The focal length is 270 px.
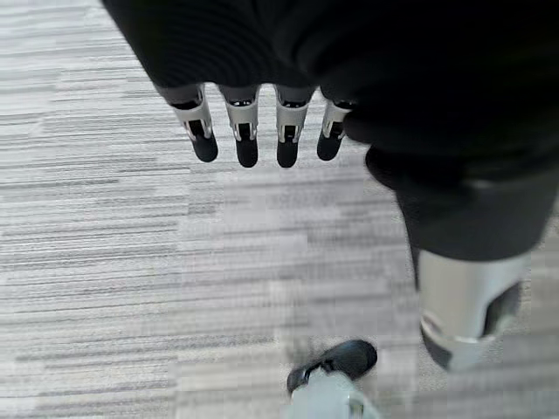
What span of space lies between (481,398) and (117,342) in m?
0.728

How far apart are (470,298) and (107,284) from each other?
2.360 feet

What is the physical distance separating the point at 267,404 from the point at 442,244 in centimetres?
55.6

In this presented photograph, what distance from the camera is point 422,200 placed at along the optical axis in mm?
85

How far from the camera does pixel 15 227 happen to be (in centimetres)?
69.7

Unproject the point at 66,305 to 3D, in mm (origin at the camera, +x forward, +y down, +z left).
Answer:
(610, 180, 487)

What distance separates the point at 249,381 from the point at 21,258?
0.625 m

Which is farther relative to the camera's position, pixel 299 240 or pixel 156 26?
pixel 299 240

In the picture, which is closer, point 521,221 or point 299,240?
point 521,221

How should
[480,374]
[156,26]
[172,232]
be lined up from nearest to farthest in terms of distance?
[156,26], [480,374], [172,232]

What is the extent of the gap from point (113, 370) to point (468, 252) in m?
0.685

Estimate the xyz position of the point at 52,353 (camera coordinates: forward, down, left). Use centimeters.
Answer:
(57.3, 26.9, 48.8)

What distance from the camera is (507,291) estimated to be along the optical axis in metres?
0.082

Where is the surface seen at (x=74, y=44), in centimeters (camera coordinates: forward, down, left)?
(97.0, -64.4, 75.1)

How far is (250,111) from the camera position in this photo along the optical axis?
0.149 m

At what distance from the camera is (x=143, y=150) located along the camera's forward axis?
77.9cm

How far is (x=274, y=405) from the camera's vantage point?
1.713 ft

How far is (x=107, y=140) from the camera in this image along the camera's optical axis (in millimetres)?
798

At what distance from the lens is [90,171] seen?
29.87 inches

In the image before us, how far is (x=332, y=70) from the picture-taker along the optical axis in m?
0.065

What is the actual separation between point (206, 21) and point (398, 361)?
2.047 feet

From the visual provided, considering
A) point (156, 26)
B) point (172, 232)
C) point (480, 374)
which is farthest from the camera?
point (172, 232)

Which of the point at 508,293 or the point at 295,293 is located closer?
the point at 508,293
